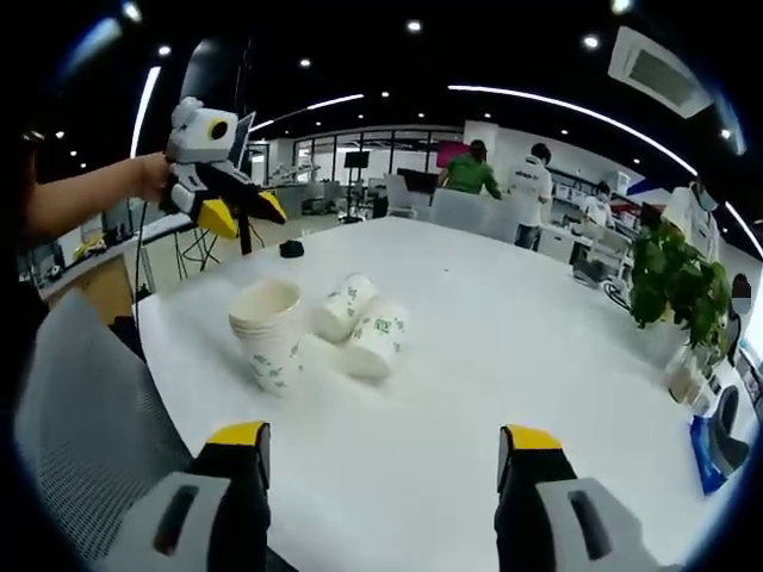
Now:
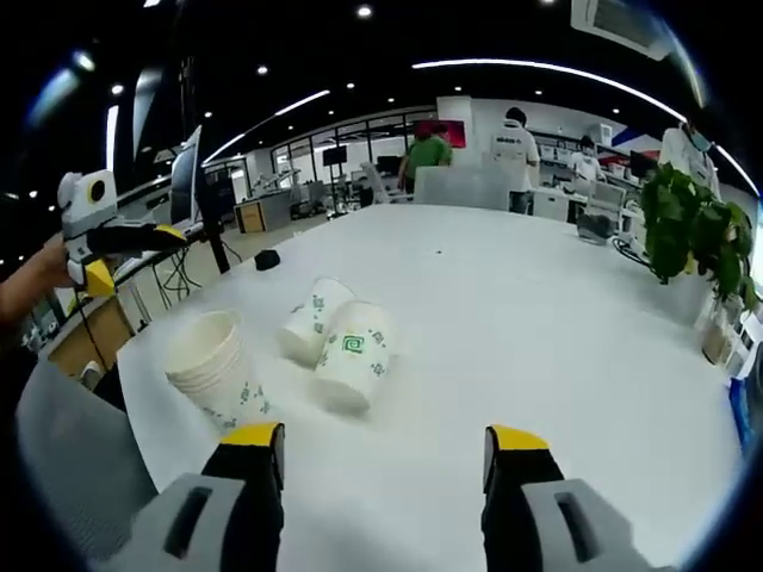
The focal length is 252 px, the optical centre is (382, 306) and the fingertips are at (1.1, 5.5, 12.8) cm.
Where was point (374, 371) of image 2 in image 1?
[395, 349]
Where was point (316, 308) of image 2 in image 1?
[350, 296]
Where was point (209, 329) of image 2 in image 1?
[278, 290]
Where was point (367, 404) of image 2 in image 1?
[388, 374]
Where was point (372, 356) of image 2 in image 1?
[395, 338]
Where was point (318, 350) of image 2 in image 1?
[349, 329]
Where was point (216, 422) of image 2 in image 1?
[262, 370]
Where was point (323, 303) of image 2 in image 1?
[356, 294]
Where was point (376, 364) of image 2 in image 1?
[397, 344]
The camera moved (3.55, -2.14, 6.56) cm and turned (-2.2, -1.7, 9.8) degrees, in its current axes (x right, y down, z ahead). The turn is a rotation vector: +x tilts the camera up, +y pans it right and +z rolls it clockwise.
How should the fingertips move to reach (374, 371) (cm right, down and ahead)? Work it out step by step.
Same point in image 1: (395, 349)
Lens distortion: small
Without the rotation = (395, 349) rotated by (2.2, 1.7, -9.8) degrees = (409, 336)
Parallax in x = 409 - 374 = 35 px
Pixels from centre = 409 - 382 = 27 px
Depth = (focal length * move right - pixels from centre * move ahead) / parallax = (252 * 3.55 - 27 * 6.56) / 35 = (894.6 - 177.12) / 35 = 717.48 / 35 = 20.5 cm
Right of the camera = (x - centre x) * depth / focal length = (374 - 382) * 20.5 / 252 = -0.7 cm
Down from the camera = (y - centre y) * depth / focal length = (371 - 306) * 20.5 / 252 = 5.3 cm
From the fingertips = (right, down, depth) - fingertips = (-0.7, 5.3, 20.5) - (1.1, 5.5, 12.8) = (-1.8, -0.2, 7.7) cm
Between the fingers? no
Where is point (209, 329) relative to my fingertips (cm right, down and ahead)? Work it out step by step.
Same point in image 1: (278, 290)
Lens distortion: too large to triangulate
Depth: about 17.9 cm
Right of the camera: about -14.9 cm
Down from the camera: about 2.0 cm
From the fingertips = (right, down, depth) - fingertips = (-14.9, 2.0, 17.9) - (1.1, 5.5, 12.8) = (-16.0, -3.5, 5.1) cm
Between the fingers? no
